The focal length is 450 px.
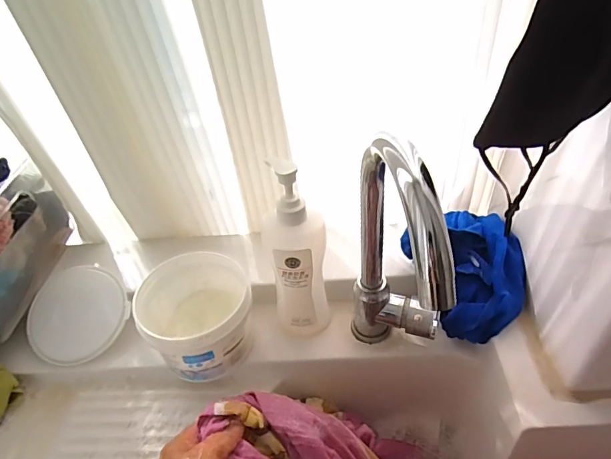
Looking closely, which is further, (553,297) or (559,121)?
(553,297)

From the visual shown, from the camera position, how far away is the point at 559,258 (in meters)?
0.439

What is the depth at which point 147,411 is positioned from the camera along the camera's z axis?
0.516 meters

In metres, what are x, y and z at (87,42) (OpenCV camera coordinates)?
(-0.214, -0.184, 0.441)

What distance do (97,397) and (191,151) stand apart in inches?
12.42

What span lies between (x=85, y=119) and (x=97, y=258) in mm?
295

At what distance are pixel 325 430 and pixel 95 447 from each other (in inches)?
10.07

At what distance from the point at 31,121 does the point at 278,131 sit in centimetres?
29.4

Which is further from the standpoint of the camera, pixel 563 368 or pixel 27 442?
pixel 27 442

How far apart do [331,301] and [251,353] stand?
0.122 meters

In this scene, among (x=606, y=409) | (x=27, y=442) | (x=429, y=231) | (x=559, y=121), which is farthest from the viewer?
(x=27, y=442)

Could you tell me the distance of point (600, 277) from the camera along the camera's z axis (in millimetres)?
374

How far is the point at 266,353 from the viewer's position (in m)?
0.550

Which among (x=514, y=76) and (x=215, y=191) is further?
(x=215, y=191)

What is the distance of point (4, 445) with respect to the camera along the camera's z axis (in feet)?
1.692

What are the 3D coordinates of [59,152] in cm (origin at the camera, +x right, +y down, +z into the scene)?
(-31.4, -9.8, 57.2)

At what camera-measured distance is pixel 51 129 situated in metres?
0.567

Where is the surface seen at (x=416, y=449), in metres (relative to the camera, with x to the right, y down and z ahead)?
(0.141, 0.279, 0.571)

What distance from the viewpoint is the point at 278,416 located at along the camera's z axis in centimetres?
43.1

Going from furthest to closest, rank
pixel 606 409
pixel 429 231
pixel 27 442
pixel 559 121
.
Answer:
pixel 27 442, pixel 606 409, pixel 559 121, pixel 429 231

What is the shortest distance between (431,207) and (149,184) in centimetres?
41.8

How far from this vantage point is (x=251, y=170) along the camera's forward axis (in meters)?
0.558

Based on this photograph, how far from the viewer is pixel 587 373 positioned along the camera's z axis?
420 millimetres
